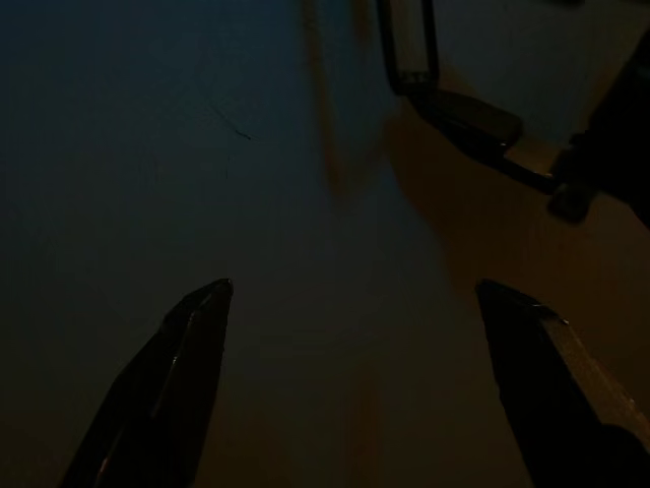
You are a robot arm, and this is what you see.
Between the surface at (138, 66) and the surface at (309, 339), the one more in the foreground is the surface at (138, 66).
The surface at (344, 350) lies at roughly 240mm from the camera.
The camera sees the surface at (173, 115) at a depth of 193mm.
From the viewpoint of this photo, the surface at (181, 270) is 211mm away.
